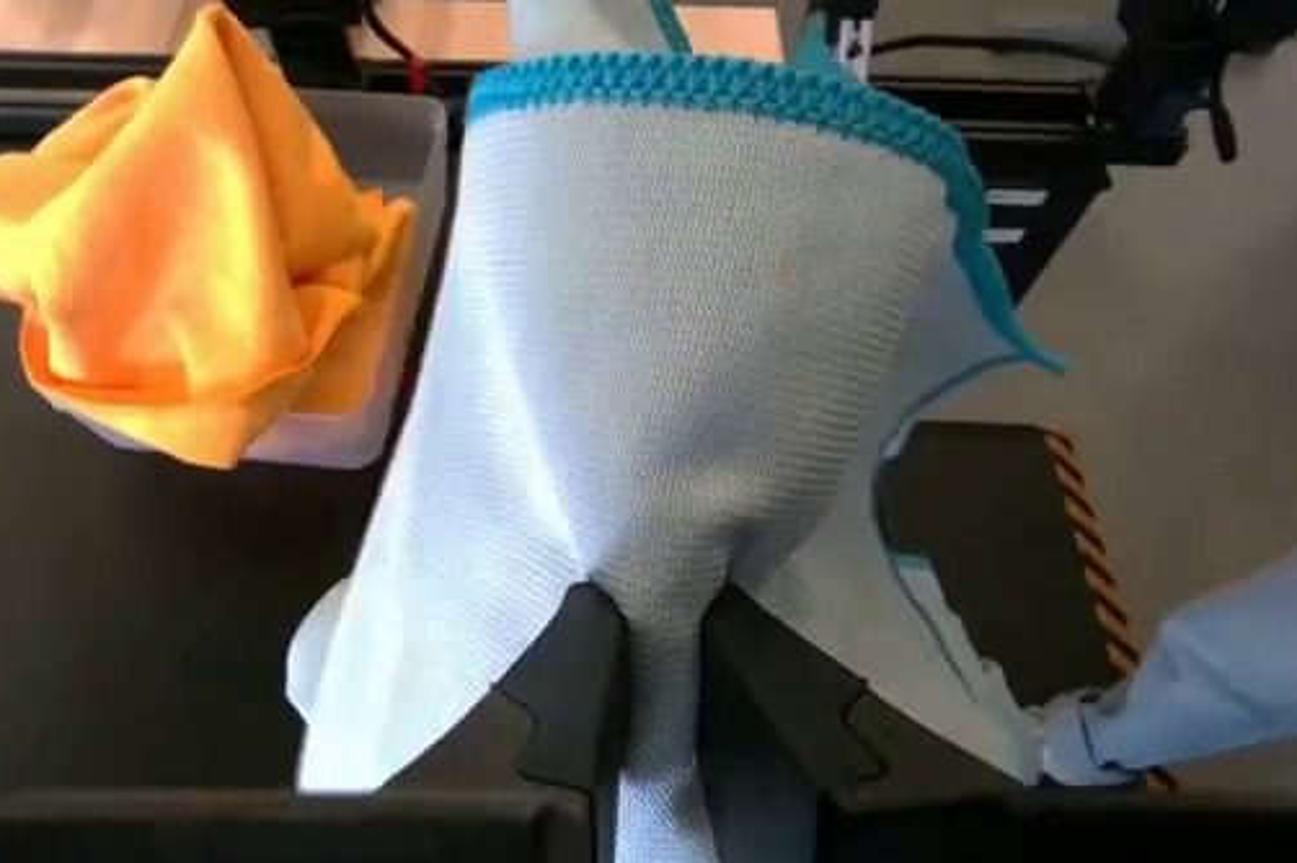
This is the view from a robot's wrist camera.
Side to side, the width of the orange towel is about 0.194 metres.
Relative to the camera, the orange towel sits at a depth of 0.401 metres.
